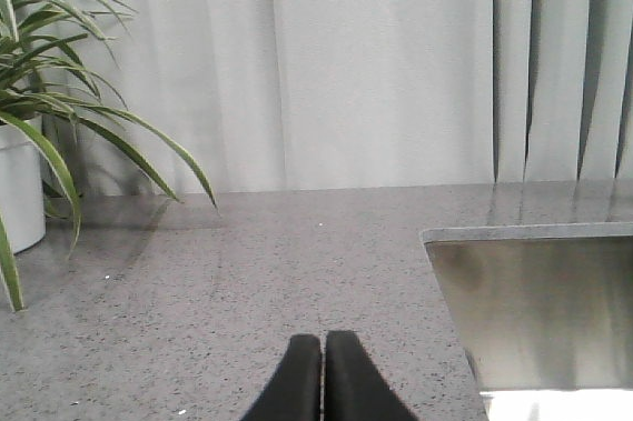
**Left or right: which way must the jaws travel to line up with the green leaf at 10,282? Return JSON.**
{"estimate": "left"}

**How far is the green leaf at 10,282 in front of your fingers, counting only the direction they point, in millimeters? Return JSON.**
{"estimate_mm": 291}

